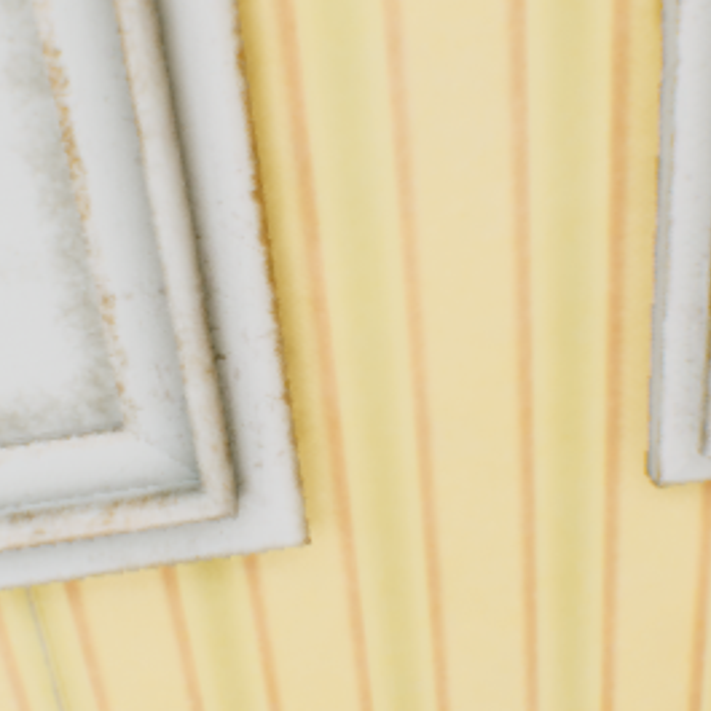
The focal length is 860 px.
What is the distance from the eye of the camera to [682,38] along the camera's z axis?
2.07 feet

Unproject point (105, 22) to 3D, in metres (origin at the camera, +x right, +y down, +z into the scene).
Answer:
(-0.17, -0.22, 0.54)

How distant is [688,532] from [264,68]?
558 mm

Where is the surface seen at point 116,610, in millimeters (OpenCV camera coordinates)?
(-220, 231, 759)

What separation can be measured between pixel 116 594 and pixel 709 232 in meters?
0.57

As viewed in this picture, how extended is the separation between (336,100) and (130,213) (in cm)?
17

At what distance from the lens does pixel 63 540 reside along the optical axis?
2.13ft

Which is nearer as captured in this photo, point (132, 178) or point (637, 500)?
point (132, 178)

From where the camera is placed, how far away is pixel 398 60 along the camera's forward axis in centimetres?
62

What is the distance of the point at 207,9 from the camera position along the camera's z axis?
55 centimetres

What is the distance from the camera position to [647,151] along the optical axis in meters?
0.68

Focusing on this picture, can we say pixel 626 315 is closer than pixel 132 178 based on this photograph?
No

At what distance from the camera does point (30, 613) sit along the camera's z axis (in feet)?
2.44

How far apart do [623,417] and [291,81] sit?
0.40 metres

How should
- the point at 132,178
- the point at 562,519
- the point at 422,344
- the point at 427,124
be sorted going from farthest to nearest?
the point at 562,519, the point at 422,344, the point at 427,124, the point at 132,178

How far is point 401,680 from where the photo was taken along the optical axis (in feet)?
2.76

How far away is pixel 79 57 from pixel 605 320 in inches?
17.9

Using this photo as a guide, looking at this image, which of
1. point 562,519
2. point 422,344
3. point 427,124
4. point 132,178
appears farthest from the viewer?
point 562,519

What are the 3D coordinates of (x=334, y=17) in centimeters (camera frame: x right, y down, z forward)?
(-2, -24, 60)

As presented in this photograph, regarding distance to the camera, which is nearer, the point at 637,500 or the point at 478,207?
the point at 478,207

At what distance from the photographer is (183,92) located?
0.57 metres

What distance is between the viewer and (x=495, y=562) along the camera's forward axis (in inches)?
31.7

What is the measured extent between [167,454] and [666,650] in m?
0.53
